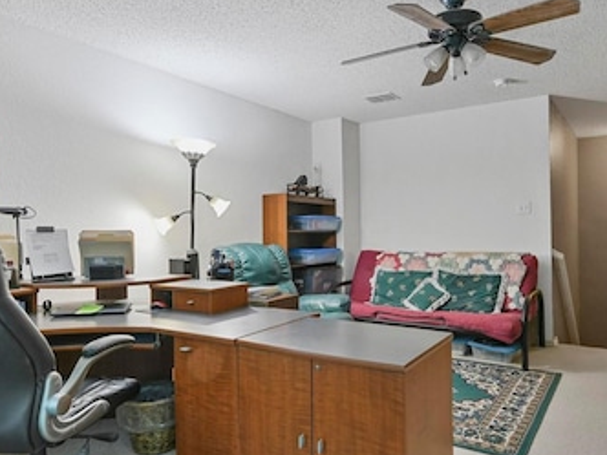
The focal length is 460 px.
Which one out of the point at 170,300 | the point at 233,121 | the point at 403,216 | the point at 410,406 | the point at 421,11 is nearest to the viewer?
the point at 410,406

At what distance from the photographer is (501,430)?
2609 millimetres

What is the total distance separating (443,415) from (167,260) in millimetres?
2673

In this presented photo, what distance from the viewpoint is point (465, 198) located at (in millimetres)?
4859

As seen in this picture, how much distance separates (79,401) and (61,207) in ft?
5.20

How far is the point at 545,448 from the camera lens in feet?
7.81

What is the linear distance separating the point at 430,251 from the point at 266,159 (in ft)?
6.85

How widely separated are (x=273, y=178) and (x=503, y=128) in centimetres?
246

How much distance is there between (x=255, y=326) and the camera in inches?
83.8

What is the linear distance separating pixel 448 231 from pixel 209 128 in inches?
108

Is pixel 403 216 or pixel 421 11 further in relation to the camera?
pixel 403 216

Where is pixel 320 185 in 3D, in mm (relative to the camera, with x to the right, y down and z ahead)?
(234, -504, 5460)

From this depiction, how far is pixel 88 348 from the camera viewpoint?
1.80 meters

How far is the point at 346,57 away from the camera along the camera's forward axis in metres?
3.37

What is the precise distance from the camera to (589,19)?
8.69 feet

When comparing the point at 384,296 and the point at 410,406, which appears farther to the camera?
the point at 384,296

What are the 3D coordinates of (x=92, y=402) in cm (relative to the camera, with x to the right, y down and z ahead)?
(-84, 71, 189)

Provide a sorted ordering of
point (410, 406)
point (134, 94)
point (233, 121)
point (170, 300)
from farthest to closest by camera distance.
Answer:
point (233, 121) > point (134, 94) > point (170, 300) > point (410, 406)

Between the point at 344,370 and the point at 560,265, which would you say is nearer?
the point at 344,370

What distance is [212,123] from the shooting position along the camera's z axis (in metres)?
4.19

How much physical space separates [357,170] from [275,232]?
148 centimetres

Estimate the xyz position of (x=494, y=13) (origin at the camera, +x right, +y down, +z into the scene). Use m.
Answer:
(1.13, -1.25, 2.60)

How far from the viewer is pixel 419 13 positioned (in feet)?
6.90
